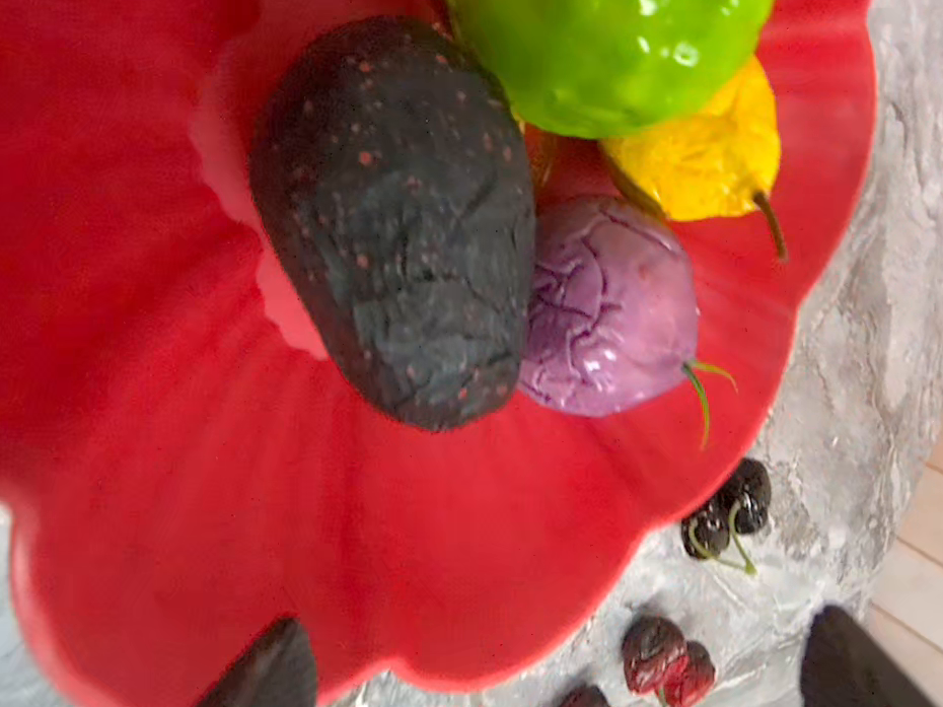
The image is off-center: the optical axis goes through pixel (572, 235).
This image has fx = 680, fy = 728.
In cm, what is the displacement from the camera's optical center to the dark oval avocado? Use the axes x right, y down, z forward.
(-2.9, -1.7, 11.7)
